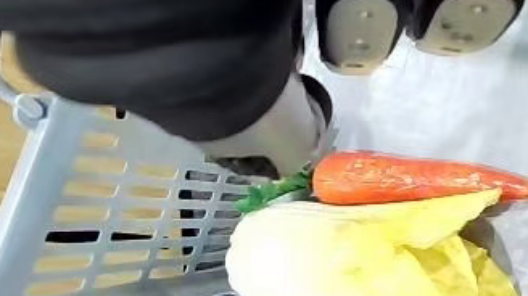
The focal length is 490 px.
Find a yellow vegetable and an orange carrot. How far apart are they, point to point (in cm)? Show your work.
Yellow vegetable: pixel (403, 263), depth ≈ 25.9 cm
Orange carrot: pixel (414, 177), depth ≈ 30.0 cm
Offset across the image ≈ 4.2 cm
Depth offset = 30.0 − 25.9 = 4.1 cm
Distance = √(offset across the image² + depth offset²) = √(4.2² + 4.1²) = 5.9 cm
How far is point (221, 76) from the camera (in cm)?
6.7
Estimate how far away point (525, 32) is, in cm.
33.0
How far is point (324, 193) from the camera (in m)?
0.316
